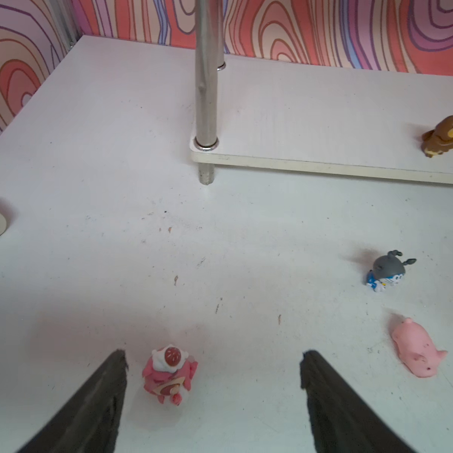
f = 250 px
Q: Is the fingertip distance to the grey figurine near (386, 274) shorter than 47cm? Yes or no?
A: yes
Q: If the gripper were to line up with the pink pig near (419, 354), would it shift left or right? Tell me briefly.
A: Compared with the jaws, the pink pig near (419, 354) is off to the right.
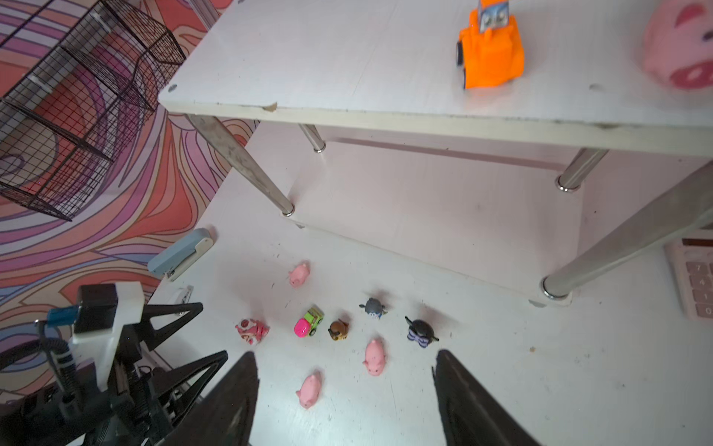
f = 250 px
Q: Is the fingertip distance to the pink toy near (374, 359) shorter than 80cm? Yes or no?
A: yes
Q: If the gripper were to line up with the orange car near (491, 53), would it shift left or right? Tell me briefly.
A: Compared with the jaws, the orange car near (491, 53) is off to the right.
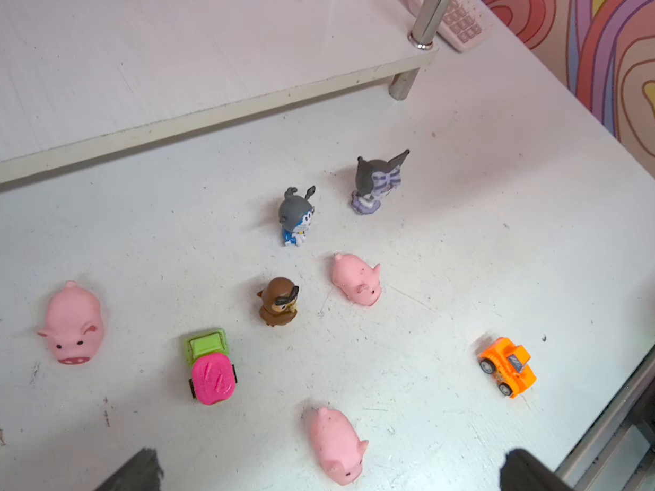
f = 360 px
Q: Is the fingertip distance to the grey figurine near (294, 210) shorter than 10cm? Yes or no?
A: no
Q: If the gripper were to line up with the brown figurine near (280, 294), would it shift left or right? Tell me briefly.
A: Compared with the jaws, the brown figurine near (280, 294) is off to the left.
